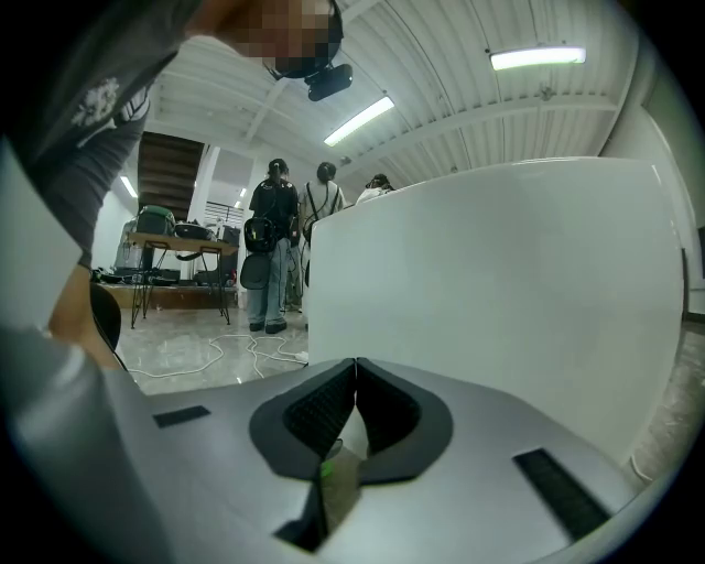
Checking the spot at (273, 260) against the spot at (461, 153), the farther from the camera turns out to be the spot at (461, 153).
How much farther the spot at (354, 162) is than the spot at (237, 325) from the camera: 1.8 m.
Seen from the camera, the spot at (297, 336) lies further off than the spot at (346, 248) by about 0.9 m.
